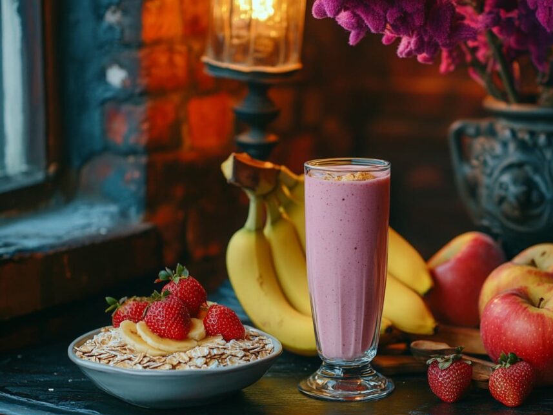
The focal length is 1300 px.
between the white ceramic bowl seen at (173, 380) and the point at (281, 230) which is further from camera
point at (281, 230)

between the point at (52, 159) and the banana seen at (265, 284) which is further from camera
point at (52, 159)

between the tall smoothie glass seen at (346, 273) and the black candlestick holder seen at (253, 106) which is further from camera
black candlestick holder

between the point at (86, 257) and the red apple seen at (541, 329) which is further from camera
point at (86, 257)

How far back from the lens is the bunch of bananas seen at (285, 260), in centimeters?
109.2

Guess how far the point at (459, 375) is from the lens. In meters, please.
0.963

